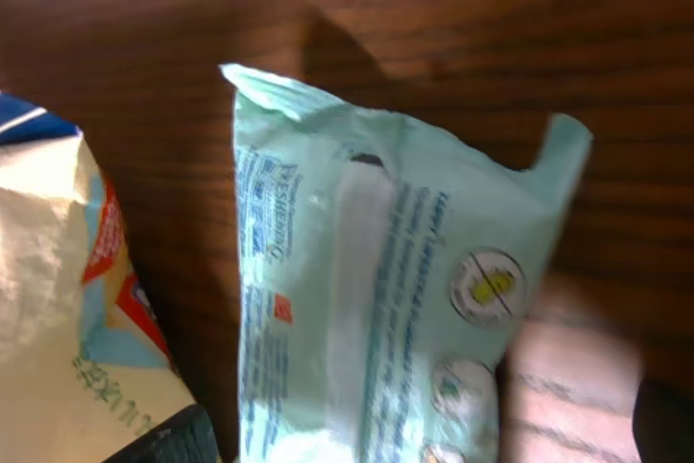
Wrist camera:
displacement to the pale green crinkled plastic packet, fingertip origin, gripper axes

For the tool tip to get to the pale green crinkled plastic packet, move it 2 millimeters to the left, 40 millimeters up and 7 millimeters forward.

I need to center on the snack bag at pixel [63, 384]. Shift left or right?

Relative to my fingers, the snack bag at pixel [63, 384] is on my left.

how much further does the gripper need to advance to be level with the snack bag at pixel [63, 384]

The forward distance from the fingertips along the gripper's axis to the snack bag at pixel [63, 384] is 31 millimeters.

